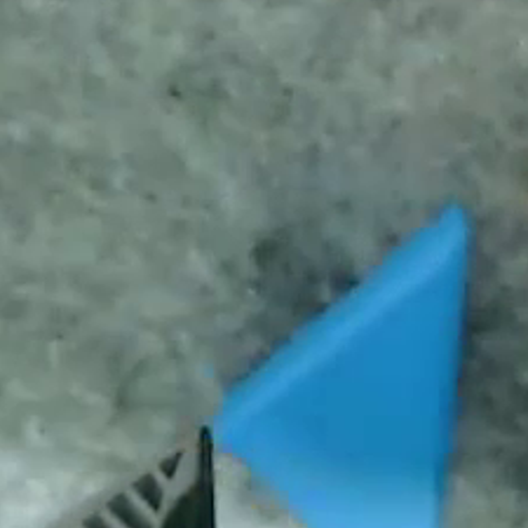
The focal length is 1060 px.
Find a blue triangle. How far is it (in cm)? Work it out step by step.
Pixel: (343, 423)
Endpoints: (228, 396), (453, 417)
Size in pixels = sqrt((453 - 228)^2 + (417 - 396)^2) = 226 px
Actual size ≈ 2.4 cm
Distance = focal length * actual size / size in pixels = 1060 * 2.4 / 226 = 11.3 cm
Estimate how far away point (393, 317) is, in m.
0.107
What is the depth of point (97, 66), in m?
0.103
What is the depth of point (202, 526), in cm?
11.2
